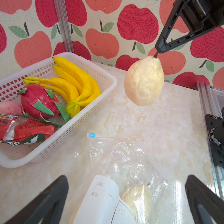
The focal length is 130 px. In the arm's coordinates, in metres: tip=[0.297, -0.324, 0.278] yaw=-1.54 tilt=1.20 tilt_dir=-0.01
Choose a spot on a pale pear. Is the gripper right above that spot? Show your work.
Pale pear: at (143, 81)
Spot straight below the gripper: (118, 207)
Offset right in the picture ~ 0.026 m
Offset up in the picture ~ 0.132 m
Picture right, in the arm's axes = (cos(yaw), sin(yaw)) = (cos(-1.54), sin(-1.54)) = (0.031, -1.000)
Picture up, in the arm's axes = (-sin(yaw), cos(yaw)) = (1.000, 0.031)
Move = offset right * picture right + offset up * picture up = 0.026 * (0.031, -1.000) + 0.132 * (1.000, 0.031) = (0.133, -0.022) m
Goal = tip + move = (0.297, -0.324) + (0.133, -0.022) = (0.430, -0.346) m
Distance to move = sqrt(0.133**2 + (-0.022)**2) = 0.135 m
Lined up (within 0.02 m)? 0.135 >= 0.02, so no
